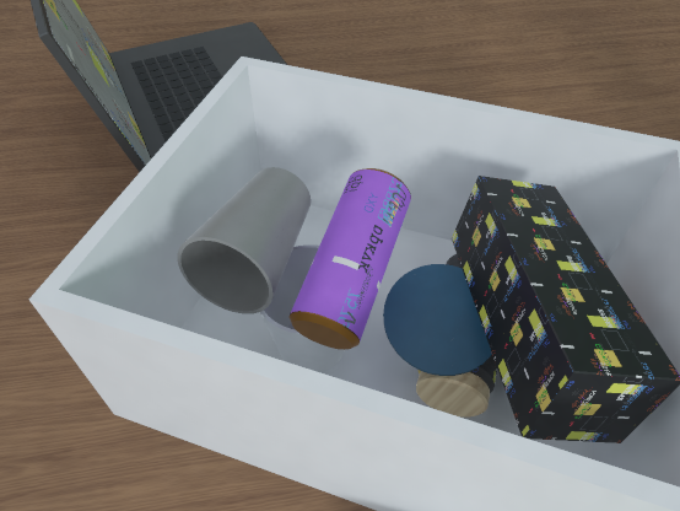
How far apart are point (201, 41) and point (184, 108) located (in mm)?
181

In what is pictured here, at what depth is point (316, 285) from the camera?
0.370 metres

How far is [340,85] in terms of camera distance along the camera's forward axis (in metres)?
0.484

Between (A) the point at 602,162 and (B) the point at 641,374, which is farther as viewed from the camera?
(A) the point at 602,162

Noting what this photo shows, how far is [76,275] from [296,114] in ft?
0.877

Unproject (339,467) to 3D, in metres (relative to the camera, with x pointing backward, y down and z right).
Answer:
(-0.368, 0.144, 0.000)

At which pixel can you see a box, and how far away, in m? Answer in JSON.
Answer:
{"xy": [557, 317], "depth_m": 0.324}

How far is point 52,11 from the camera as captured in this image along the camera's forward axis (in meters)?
0.500

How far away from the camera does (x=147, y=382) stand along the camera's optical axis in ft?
1.212

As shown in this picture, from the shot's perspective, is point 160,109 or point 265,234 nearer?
point 265,234

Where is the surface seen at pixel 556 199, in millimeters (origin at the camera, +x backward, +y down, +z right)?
(-434, -45, 175)

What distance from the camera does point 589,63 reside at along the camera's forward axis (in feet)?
2.709

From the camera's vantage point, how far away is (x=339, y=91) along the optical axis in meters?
0.489

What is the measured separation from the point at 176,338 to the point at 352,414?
0.111m

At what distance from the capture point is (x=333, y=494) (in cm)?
42.0

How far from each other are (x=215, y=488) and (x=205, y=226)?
0.206 m

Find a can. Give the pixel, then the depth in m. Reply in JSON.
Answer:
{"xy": [351, 259], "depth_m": 0.376}

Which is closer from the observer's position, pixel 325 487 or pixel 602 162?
pixel 325 487

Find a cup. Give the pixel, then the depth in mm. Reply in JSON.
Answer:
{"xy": [253, 232], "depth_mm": 380}

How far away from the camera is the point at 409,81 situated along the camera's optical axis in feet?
2.586

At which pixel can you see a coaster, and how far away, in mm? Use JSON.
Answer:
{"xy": [436, 321], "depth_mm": 433}
